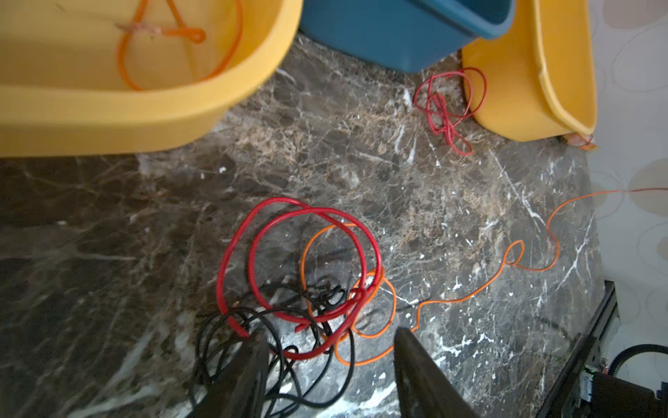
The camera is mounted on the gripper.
Depth ordering question: the point at <270, 227> in front of the point at <453, 311> relative to the camera?
A) Yes
B) No
A) Yes
Which one is more distant from the lens: the point at <500, 223> or the point at <518, 92>?
A) the point at <518, 92>
B) the point at <500, 223>
B) the point at <500, 223>
Judge whether the point at <88, 63> lies more than 20 cm away from the camera.
A) Yes
B) No
B) No
Estimate the camera's range to the point at <392, 70>.
A) 37 cm
B) 26 cm
C) 18 cm
C) 18 cm
how far apart the point at <392, 70> and the point at <506, 60>
A) 10 cm
B) 7 cm
A) 10 cm
What's the distance to the point at <506, 60> from the camera position?
A) 19 cm
B) 42 cm
A) 19 cm
